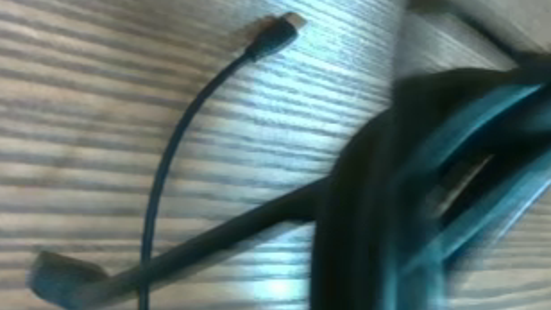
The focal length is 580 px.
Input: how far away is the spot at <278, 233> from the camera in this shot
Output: 27.0 cm.
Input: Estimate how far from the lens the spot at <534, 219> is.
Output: 40.9 cm.
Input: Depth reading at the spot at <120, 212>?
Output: 22.4 cm.
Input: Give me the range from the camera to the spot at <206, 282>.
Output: 25.9 cm.
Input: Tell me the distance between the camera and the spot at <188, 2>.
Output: 20.7 cm.
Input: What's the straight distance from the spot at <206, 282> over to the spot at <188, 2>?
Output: 11.9 cm.
